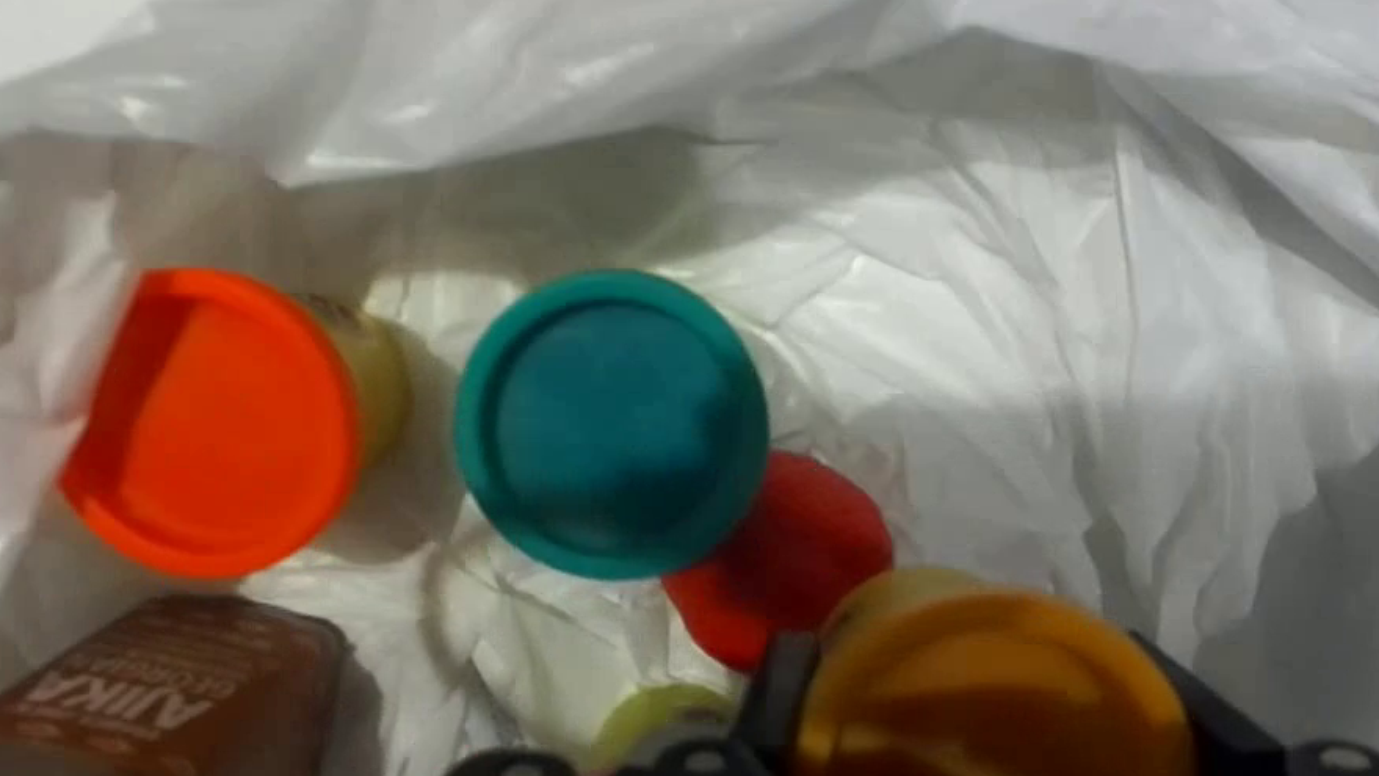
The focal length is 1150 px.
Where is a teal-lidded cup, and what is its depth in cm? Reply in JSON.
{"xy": [611, 403], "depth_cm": 18.7}
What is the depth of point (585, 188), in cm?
22.3
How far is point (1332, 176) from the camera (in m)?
0.185
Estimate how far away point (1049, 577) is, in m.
0.242
